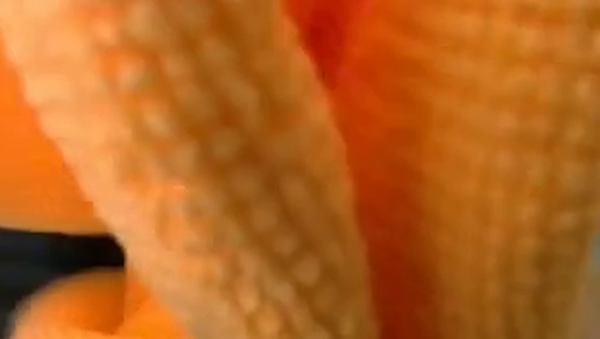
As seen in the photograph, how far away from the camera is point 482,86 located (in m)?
0.061

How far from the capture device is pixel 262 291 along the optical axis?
6.1cm

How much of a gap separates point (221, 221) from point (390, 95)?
0.074ft

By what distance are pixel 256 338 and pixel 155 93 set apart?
2.5 centimetres

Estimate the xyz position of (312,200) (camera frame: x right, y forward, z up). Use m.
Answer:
(0.001, 0.062, -0.003)

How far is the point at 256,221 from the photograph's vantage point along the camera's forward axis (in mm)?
61

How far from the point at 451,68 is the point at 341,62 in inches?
0.51

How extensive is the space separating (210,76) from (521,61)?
0.030 metres

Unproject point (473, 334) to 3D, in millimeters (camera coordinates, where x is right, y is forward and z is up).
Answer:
(18, 63, -17)

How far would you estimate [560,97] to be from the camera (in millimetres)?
59

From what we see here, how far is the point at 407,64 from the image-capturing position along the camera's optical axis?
6.6cm

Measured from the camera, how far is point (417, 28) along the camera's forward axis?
6.5cm

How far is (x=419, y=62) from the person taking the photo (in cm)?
6.5

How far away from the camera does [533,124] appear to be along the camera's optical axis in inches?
2.37

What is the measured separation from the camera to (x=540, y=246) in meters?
0.061

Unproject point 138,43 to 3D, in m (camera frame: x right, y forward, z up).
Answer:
(-0.014, 0.056, 0.011)

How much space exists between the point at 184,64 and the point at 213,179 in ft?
0.035

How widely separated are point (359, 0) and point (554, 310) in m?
0.039
